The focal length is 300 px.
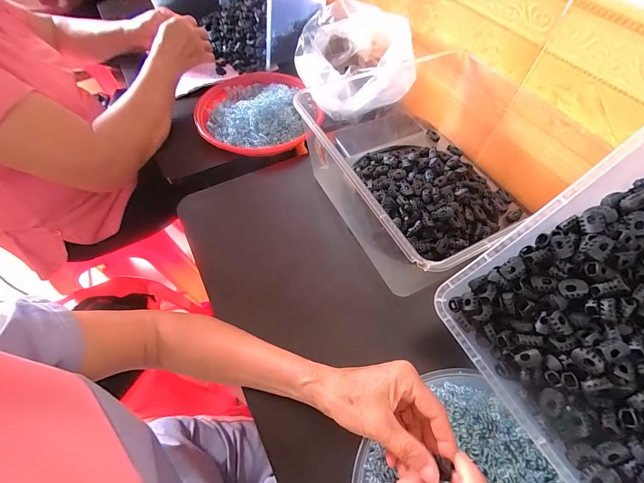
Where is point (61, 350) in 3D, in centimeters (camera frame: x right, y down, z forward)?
(-21.2, 8.8, 24.4)

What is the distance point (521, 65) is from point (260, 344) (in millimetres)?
501

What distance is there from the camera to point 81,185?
1.620 feet

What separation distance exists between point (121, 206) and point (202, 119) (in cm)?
23.5

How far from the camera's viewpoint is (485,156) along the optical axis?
52.9cm

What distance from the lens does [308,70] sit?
62.2 cm

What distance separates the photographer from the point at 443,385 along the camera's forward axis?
0.33m

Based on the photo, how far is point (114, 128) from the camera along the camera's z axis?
0.50 metres

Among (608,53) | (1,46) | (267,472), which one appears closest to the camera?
(608,53)

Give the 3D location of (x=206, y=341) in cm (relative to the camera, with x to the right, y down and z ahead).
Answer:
(-12.1, 10.4, 31.4)

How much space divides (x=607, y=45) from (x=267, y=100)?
1.535 feet

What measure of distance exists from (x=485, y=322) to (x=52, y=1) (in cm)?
179.0

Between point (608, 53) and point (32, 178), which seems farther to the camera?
point (32, 178)

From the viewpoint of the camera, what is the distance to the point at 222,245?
0.50 meters

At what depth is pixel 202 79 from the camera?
2.246ft

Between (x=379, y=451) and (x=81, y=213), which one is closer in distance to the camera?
(x=379, y=451)

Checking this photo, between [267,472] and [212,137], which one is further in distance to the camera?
[212,137]

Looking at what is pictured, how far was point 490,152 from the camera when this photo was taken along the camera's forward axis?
52.0 cm

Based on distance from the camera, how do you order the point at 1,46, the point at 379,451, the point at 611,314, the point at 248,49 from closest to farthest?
the point at 611,314, the point at 379,451, the point at 1,46, the point at 248,49

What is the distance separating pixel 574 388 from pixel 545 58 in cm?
39.3

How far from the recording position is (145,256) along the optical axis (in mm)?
863

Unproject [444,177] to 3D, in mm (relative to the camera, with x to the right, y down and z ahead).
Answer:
(192, -100, 468)

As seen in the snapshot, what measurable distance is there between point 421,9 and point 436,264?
1.672ft
